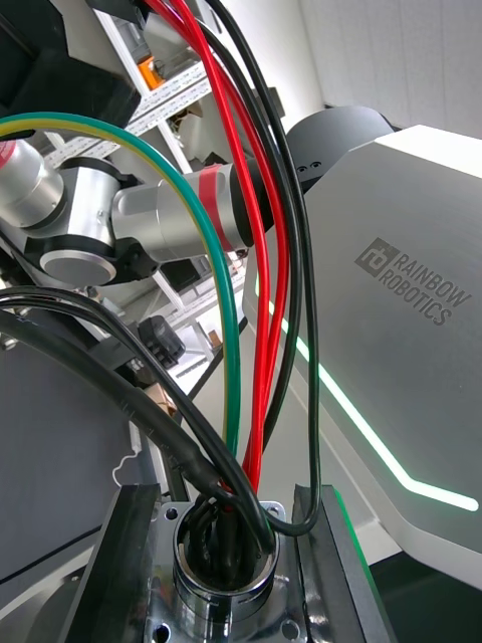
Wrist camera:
Which is the far one, point (449, 154) or point (377, 571)?
point (449, 154)
Give the depth of point (319, 602) relative to the camera. Report lengths in centimeters. Leave out the unit.
7.6
what is distance of point (468, 196) to the camera
Report lengths in centimeters. Leave out the unit.
16.8
distance camera point (436, 41)
Report lengths in centimeters. Leave out the unit.
234.0
How far is point (412, 417) from where the picture was taken? Report lengths in centimeters. Leave out the unit.
14.1
distance camera point (33, 548)
Report lengths in centimeters. Leave out the unit.
147.1
Checking: how far is point (412, 417) from point (468, 196)? Report lengths in centimeters. Leave out the unit.
10.0
Judging from the image, how far is point (319, 602) from point (377, 571)? Report lengths in centimeters. Leave out the unit.
8.3
